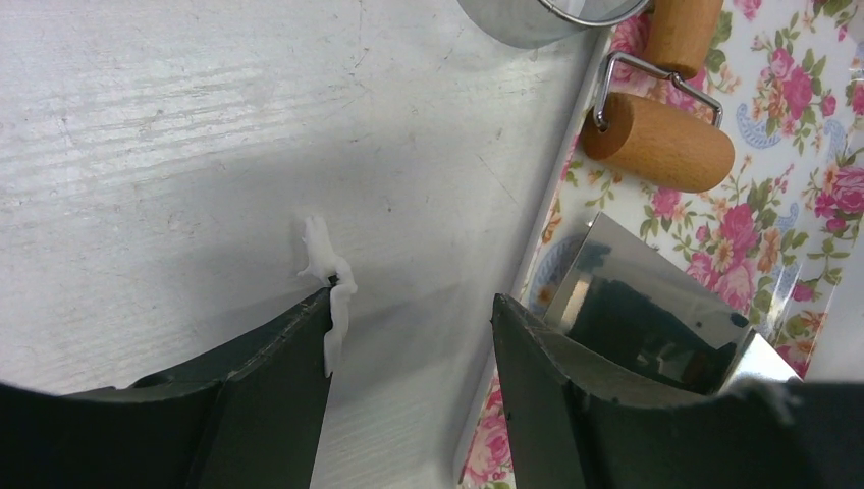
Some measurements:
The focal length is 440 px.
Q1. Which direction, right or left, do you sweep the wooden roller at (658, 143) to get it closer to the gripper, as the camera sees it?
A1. left

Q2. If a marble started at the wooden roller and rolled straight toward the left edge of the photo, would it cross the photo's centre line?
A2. yes

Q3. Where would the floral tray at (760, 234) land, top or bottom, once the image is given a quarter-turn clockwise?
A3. bottom

